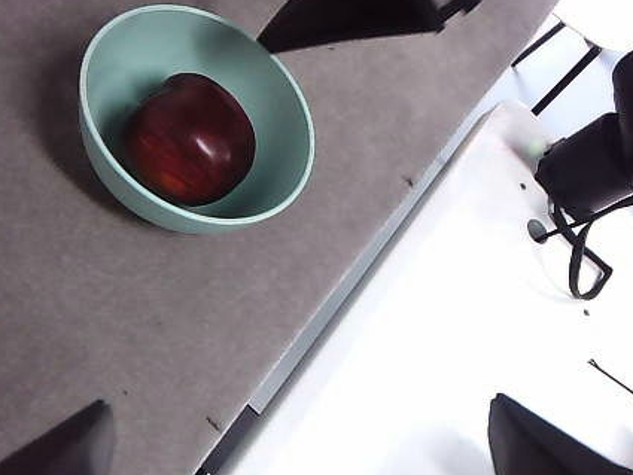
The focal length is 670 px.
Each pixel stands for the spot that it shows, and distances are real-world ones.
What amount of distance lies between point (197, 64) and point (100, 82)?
59mm

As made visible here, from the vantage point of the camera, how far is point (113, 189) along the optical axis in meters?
0.320

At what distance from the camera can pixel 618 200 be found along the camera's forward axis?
1.613ft

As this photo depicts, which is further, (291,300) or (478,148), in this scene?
(478,148)

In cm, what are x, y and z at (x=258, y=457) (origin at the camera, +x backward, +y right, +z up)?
(-32.6, -2.8, -10.7)

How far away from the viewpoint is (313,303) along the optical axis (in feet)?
1.256

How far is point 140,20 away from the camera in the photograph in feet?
1.109

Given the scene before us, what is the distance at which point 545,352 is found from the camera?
455 mm

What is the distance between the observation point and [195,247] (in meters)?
0.359

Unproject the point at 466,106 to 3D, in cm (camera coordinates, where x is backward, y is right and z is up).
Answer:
(-52.2, 11.5, 10.0)

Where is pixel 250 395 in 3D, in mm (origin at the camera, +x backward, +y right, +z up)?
(-342, -33, -81)

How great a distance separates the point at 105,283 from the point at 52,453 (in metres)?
0.236

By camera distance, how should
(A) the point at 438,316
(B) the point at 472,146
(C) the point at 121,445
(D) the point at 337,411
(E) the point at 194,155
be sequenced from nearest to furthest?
(C) the point at 121,445
(E) the point at 194,155
(D) the point at 337,411
(A) the point at 438,316
(B) the point at 472,146

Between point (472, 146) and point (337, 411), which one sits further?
point (472, 146)

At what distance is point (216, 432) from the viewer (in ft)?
1.064

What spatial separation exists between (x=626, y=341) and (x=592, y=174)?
0.126 m

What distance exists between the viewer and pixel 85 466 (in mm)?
106

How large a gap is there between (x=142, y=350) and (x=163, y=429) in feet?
0.127

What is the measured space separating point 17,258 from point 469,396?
0.265 metres

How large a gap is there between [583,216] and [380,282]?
7.69 inches

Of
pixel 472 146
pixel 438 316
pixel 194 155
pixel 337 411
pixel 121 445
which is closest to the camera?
pixel 121 445

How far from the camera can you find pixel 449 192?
47.2 centimetres

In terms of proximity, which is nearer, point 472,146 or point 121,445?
point 121,445
